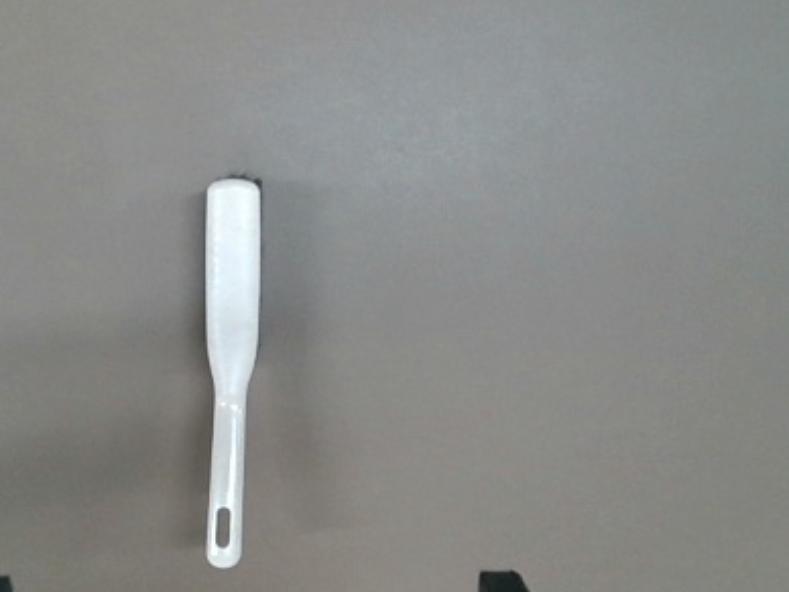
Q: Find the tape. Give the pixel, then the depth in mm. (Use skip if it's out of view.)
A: skip
